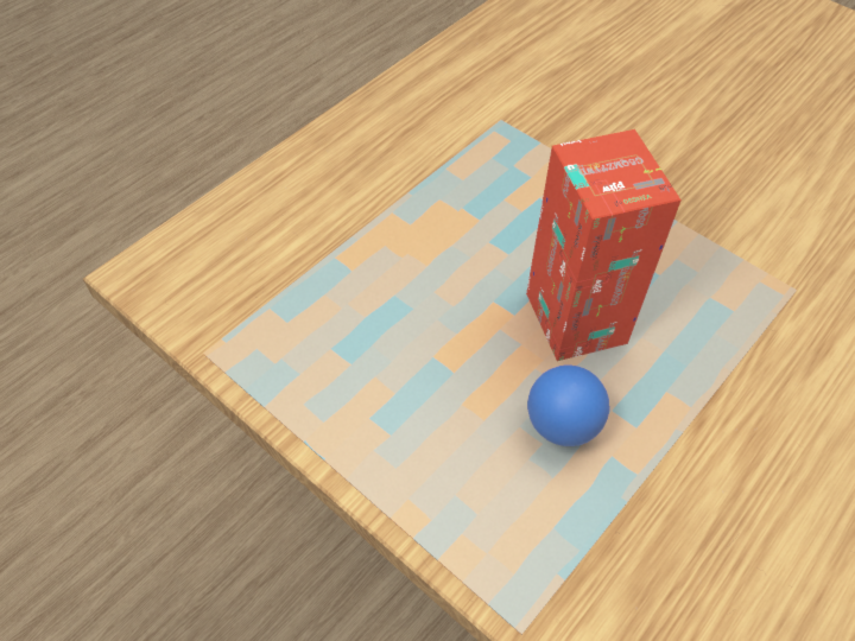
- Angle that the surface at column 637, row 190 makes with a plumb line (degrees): 90°
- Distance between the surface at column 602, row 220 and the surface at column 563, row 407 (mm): 129 mm
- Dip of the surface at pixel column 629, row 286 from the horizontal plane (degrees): 90°
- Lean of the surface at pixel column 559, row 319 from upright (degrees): 0°
